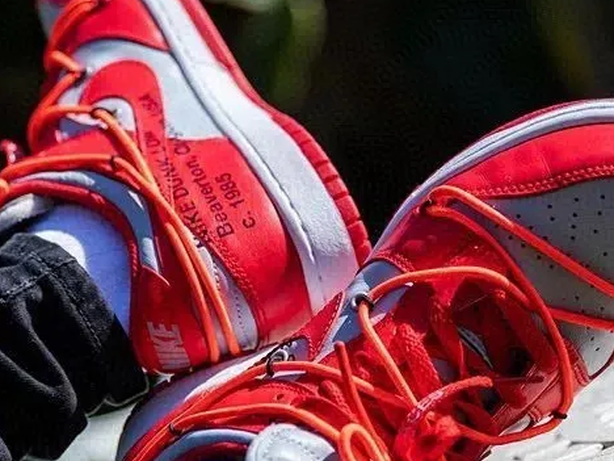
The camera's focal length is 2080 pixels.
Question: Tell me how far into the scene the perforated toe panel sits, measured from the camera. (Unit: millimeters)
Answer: Approximately 973 millimeters.

